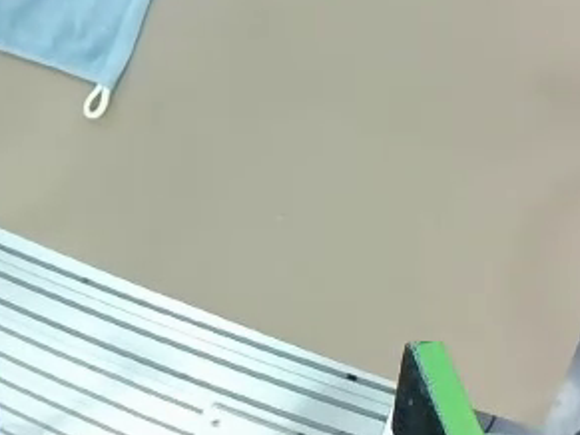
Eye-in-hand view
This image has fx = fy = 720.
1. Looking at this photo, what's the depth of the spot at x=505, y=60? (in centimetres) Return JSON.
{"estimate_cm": 58.0}
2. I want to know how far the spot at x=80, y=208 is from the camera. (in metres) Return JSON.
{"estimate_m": 0.627}
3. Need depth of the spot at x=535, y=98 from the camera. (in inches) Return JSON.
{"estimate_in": 22.7}
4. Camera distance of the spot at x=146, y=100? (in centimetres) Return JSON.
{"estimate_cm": 61.9}
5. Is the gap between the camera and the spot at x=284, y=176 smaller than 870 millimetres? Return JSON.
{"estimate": true}
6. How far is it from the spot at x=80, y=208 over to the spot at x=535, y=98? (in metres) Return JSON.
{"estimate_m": 0.405}
